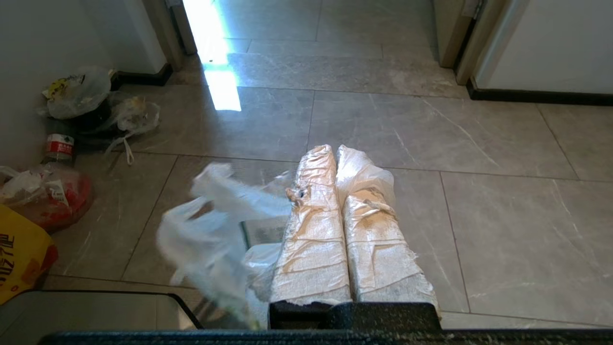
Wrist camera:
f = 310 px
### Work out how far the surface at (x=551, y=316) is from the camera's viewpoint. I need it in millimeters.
697 mm.

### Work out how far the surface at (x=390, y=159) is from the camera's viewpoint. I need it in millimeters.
1007 mm.

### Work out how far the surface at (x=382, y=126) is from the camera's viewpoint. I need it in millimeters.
1109 mm.

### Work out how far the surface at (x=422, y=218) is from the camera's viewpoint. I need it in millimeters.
864 mm.

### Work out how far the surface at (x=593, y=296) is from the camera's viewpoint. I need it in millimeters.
725 mm.

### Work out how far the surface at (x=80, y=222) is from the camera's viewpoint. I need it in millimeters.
869 mm.

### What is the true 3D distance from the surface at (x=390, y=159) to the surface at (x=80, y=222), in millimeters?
943 mm.

